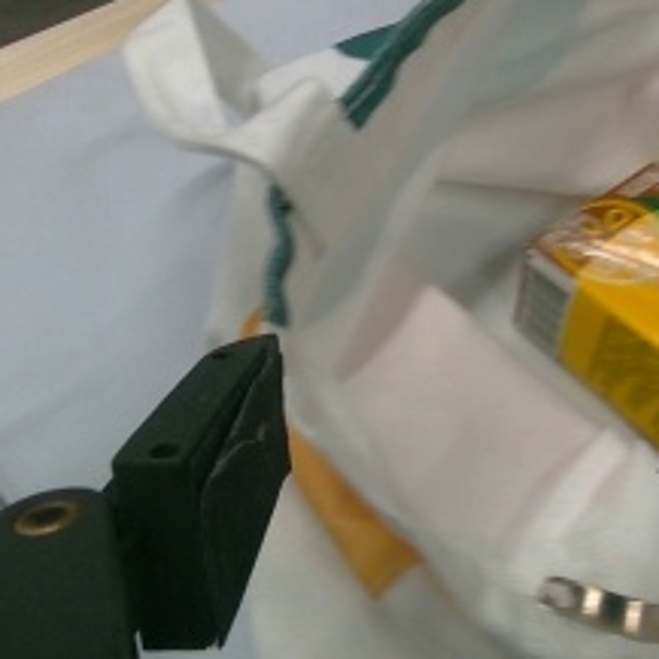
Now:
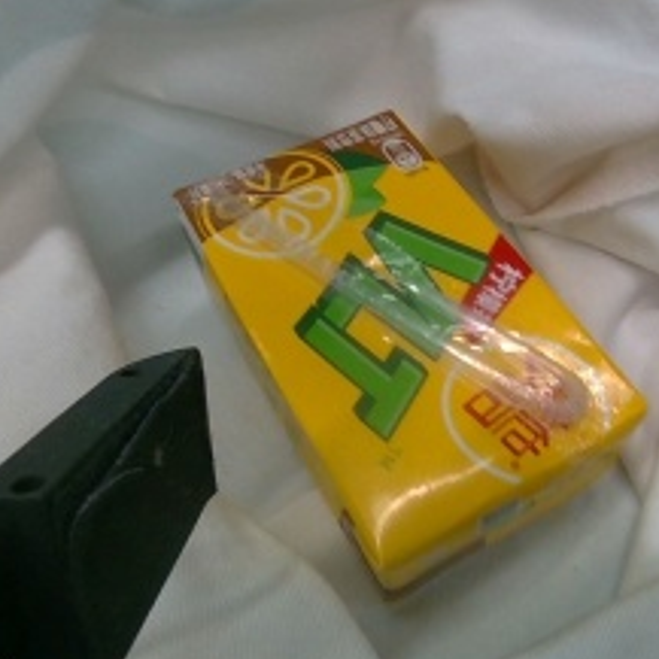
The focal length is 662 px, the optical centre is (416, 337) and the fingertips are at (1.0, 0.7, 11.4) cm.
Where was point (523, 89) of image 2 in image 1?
out of view
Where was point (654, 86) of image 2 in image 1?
out of view
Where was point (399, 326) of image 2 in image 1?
out of view
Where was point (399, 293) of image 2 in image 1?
out of view
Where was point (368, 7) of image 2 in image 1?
[602, 86]
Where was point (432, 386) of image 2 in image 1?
out of view
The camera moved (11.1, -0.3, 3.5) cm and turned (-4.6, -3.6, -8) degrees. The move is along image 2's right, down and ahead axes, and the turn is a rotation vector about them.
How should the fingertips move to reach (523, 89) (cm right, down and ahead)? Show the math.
Match in image 1: out of view, so can't triangulate
Depth by eye ≈ 17.0 cm
Right of the camera = (x - centre x) × depth / focal length = (523 - 416) × 17.0 / 662 = 2.7 cm
Down from the camera = (y - centre y) × depth / focal length = (89 - 337) × 17.0 / 662 = -6.4 cm
From the fingertips = (right, down, depth) - fingertips = (2.7, -6.4, 17.0) - (1.0, 0.7, 11.4) = (1.7, -7.1, 5.6) cm
Between the fingers? no
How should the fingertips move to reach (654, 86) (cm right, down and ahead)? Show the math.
Match in image 1: out of view, so can't triangulate
Depth by eye ≈ 16.1 cm
Right of the camera = (x - centre x) × depth / focal length = (654 - 416) × 16.1 / 662 = 5.8 cm
Down from the camera = (y - centre y) × depth / focal length = (86 - 337) × 16.1 / 662 = -6.1 cm
From the fingertips = (right, down, depth) - fingertips = (5.8, -6.1, 16.1) - (1.0, 0.7, 11.4) = (4.8, -6.8, 4.7) cm
Between the fingers? no
